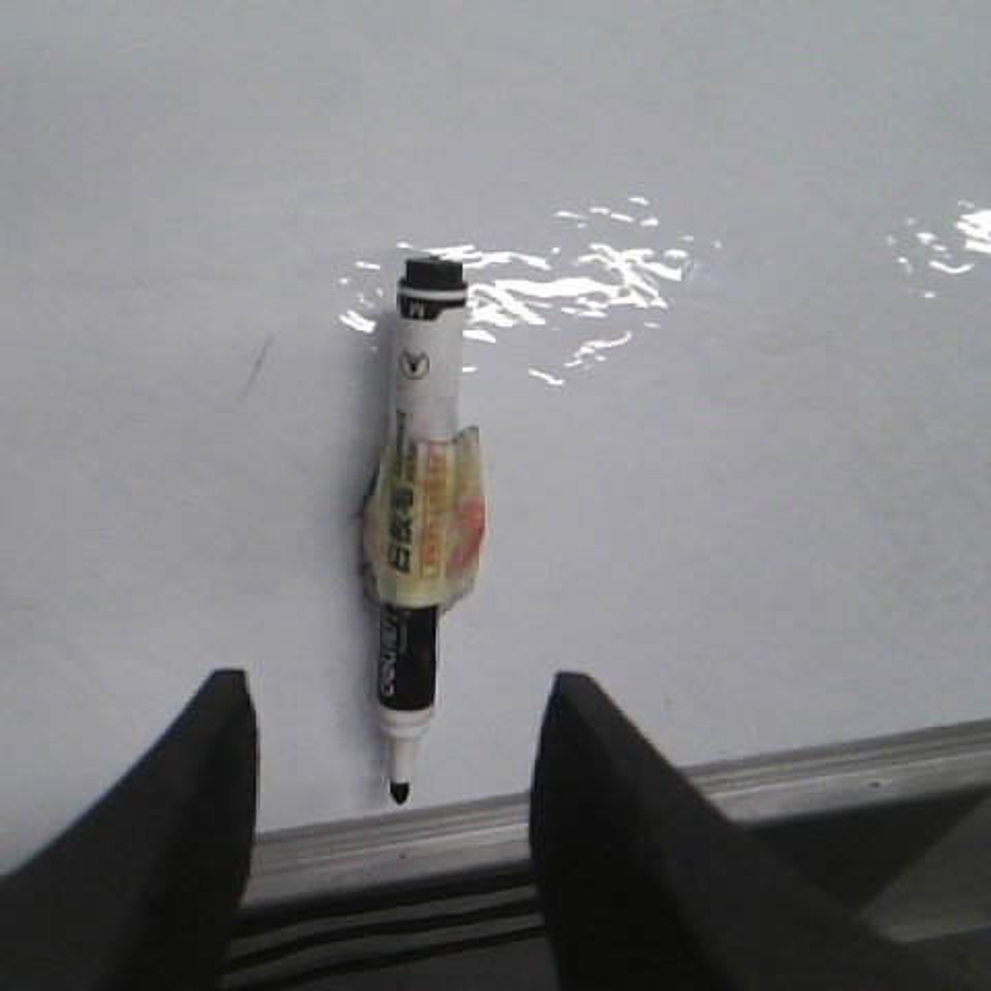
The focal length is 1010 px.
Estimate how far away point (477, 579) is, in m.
0.257
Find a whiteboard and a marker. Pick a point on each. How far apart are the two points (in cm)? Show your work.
Whiteboard: at (69, 252), depth ≈ 22.8 cm
Marker: at (426, 504), depth ≈ 22.1 cm
Offset across the image ≈ 9.7 cm
Depth offset = 22.8 - 22.1 = 0.7 cm
Distance = sqrt(offset across the image^2 + depth offset^2) = sqrt(9.7^2 + 0.7^2) = 9.7 cm
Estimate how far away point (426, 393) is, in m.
0.213
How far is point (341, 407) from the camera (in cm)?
24.3
